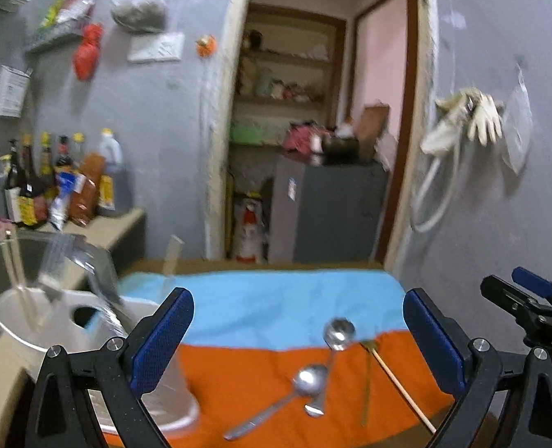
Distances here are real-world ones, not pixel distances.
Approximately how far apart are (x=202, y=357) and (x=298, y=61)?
2151mm

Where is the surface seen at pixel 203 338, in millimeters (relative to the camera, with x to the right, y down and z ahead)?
(-94, 145, 289)

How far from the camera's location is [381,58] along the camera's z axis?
4.041 ft

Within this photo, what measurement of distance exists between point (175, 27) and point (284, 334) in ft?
2.732

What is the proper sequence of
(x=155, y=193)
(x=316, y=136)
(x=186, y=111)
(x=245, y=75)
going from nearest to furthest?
(x=186, y=111) → (x=155, y=193) → (x=316, y=136) → (x=245, y=75)

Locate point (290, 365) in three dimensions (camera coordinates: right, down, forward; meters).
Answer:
(0.014, 0.171, 0.271)

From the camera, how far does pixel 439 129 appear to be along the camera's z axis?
691 mm

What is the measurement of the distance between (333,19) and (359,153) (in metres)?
1.338

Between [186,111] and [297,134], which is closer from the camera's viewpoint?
[186,111]

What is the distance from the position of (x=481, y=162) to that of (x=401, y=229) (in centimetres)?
42.1

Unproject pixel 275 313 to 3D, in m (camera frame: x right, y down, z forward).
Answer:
(-0.002, 0.129, 0.348)

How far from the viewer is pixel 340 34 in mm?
1622

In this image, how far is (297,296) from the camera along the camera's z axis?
380 millimetres

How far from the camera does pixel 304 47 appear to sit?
69.23 inches

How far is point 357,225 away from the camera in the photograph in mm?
1300

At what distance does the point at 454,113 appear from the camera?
0.631 m

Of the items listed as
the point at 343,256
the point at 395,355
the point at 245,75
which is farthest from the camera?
the point at 245,75

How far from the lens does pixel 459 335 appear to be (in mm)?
63

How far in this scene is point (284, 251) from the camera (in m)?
1.446

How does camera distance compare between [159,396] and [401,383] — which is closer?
[159,396]

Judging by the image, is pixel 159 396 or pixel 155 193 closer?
pixel 159 396

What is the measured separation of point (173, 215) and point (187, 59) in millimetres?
484

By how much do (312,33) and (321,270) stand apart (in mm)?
2169
